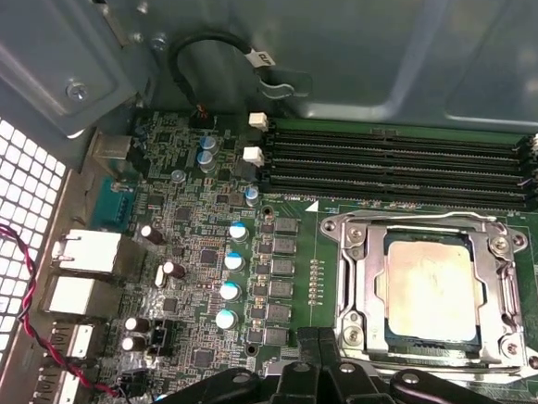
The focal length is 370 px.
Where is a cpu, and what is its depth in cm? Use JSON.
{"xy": [431, 287], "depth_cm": 16.6}
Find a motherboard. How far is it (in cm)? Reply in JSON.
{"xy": [279, 250], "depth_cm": 17.4}
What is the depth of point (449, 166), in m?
0.192
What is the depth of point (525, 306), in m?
0.171
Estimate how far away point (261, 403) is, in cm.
9.6
